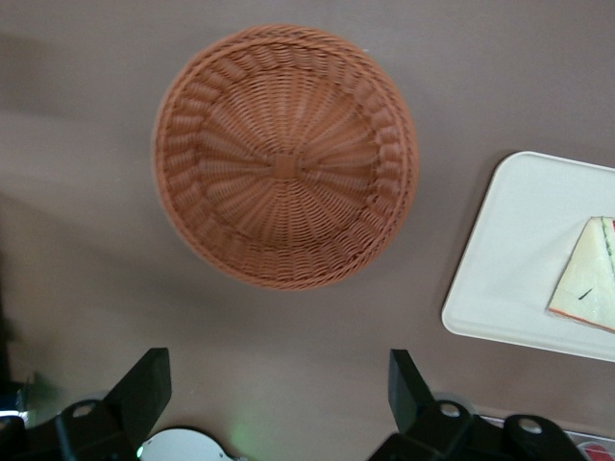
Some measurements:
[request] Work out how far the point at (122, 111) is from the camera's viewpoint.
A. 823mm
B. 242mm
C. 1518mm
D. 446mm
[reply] D
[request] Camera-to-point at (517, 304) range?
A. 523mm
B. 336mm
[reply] A
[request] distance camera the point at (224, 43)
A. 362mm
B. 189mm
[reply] A
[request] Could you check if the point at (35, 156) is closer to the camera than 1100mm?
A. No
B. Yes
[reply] B
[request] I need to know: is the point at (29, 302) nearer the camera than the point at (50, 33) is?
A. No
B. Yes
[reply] A
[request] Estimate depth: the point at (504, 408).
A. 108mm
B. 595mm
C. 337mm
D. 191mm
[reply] B
